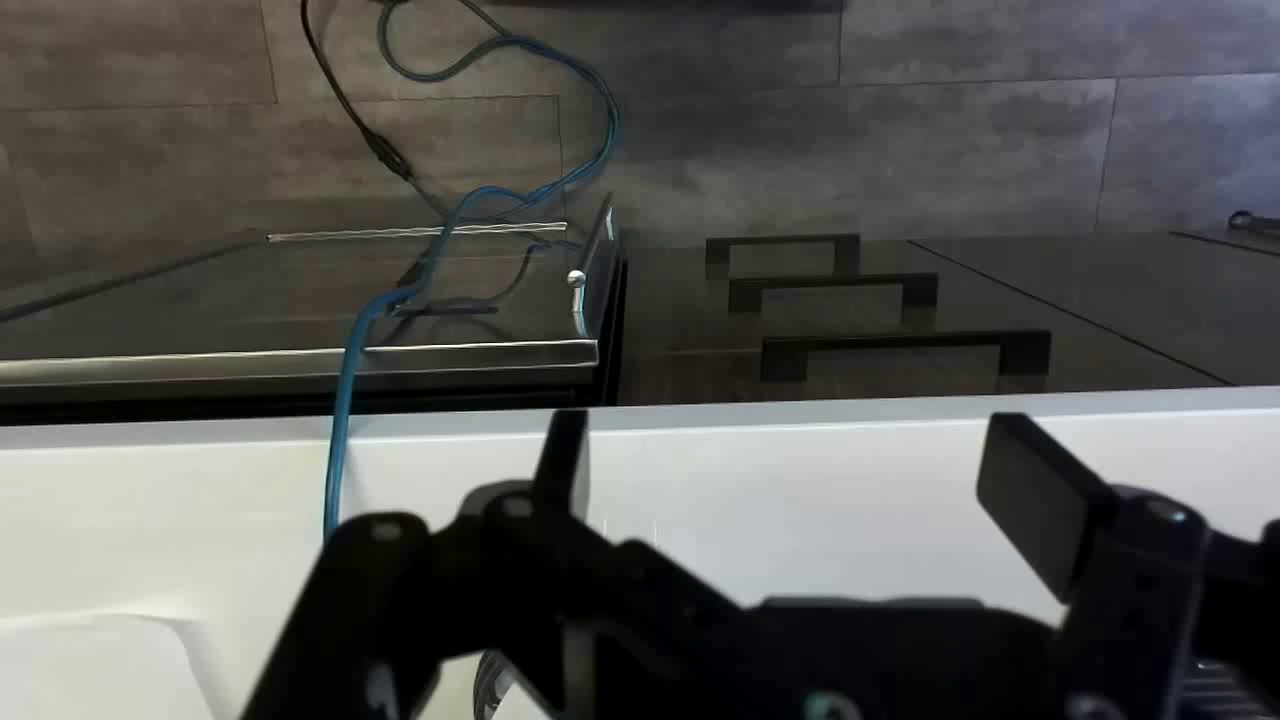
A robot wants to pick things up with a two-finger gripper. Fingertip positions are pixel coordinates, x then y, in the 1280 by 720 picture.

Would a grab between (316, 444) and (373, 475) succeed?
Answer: Yes

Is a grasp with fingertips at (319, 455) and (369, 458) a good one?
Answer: Yes

